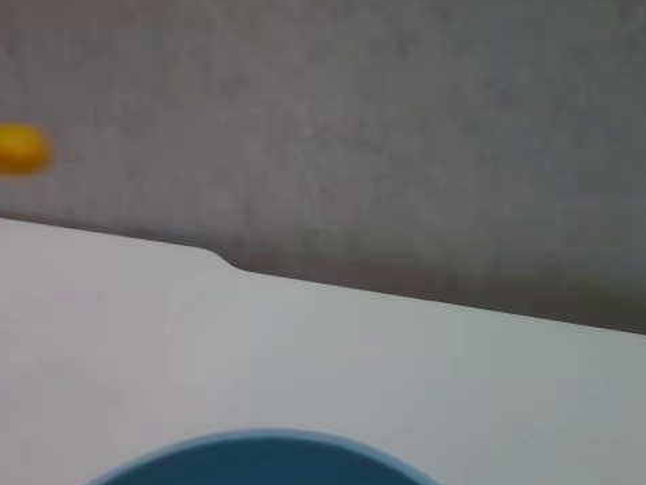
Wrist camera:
Q: What's the distance to the point at (205, 316) from the camera position? Measure in inches.
A: Close to 23.1 inches.
Q: I'd like the distance from the camera to the point at (470, 51). Measure in inches.
A: About 20.3 inches.
Q: Tell which is farther away: the point at (348, 310) or the point at (623, 116).
A: The point at (348, 310) sits farther back.
Q: Which is closest to the camera between the point at (586, 131) and the point at (305, 306)?
A: The point at (586, 131) sits closer.
Q: From the point at (470, 51), how far is the point at (586, 131)? Measure in inches.
A: approx 3.4 inches
